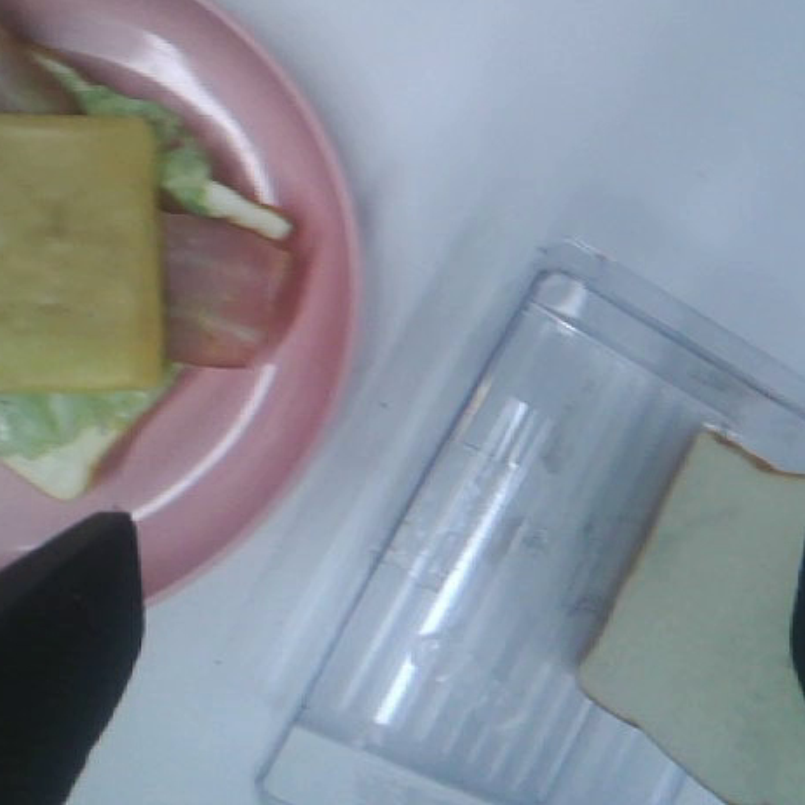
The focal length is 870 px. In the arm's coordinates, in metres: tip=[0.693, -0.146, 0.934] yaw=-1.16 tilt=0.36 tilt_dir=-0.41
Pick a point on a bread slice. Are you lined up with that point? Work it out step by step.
Bread slice: at (689, 661)
Going straight down, the gripper lands at: (331, 393)
Gap right in the image ~ 0.110 m
Gap up in the image ~ -0.087 m
Image right, in the arm's axes = (cos(yaw), sin(yaw)) = (cos(-1.16), sin(-1.16)) = (0.399, -0.917)
Image up, in the arm's axes = (-sin(yaw), cos(yaw)) = (0.917, 0.399)
Move = gap right * image right + gap up * image up = 0.110 * (0.399, -0.917) + (-0.087) * (0.917, 0.399) = (-0.036, -0.136) m
New position = tip + move = (0.693, -0.146) + (-0.036, -0.136) = (0.657, -0.282) m
Length of the move = sqrt((-0.036)**2 + (-0.136)**2) = 0.141 m
Lined up (within 0.02 m)? 0.141 >= 0.02, so no
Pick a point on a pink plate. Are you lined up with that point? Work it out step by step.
Pink plate: at (227, 439)
Going straight down, the gripper lands at: (331, 393)
Gap right in the image ~ -0.032 m
Gap up in the image ~ -0.018 m
Image right, in the arm's axes = (cos(yaw), sin(yaw)) = (cos(-1.16), sin(-1.16)) = (0.399, -0.917)
Image up, in the arm's axes = (-sin(yaw), cos(yaw)) = (0.917, 0.399)
Move = gap right * image right + gap up * image up = -0.032 * (0.399, -0.917) + (-0.018) * (0.917, 0.399) = (-0.029, 0.022) m
New position = tip + move = (0.693, -0.146) + (-0.029, 0.022) = (0.664, -0.124) m
Length of the move = sqrt((-0.029)**2 + 0.022**2) = 0.036 m
Lined up (within 0.02 m)? 0.036 >= 0.02, so no
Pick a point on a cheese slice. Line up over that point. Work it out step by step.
Cheese slice: at (37, 204)
Going straight down, the gripper lands at: (331, 393)
Gap right in the image ~ -0.081 m
Gap up in the image ~ 0.057 m
Image right, in the arm's axes = (cos(yaw), sin(yaw)) = (cos(-1.16), sin(-1.16)) = (0.399, -0.917)
Image up, in the arm's axes = (-sin(yaw), cos(yaw)) = (0.917, 0.399)
Move = gap right * image right + gap up * image up = -0.081 * (0.399, -0.917) + 0.057 * (0.917, 0.399) = (0.020, 0.097) m
New position = tip + move = (0.693, -0.146) + (0.020, 0.097) = (0.713, -0.049) m
Length of the move = sqrt(0.020**2 + 0.097**2) = 0.099 m
Lined up before the move (within 0.02 m)? 0.099 >= 0.02, so no
